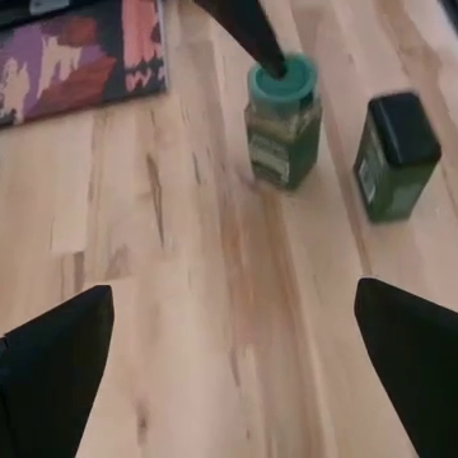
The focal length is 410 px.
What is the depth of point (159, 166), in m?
0.384
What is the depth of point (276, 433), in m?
0.270
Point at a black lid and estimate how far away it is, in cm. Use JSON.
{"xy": [407, 138], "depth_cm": 25.3}
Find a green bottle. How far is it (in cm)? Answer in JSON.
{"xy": [284, 110], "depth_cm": 26.0}
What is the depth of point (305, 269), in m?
0.314
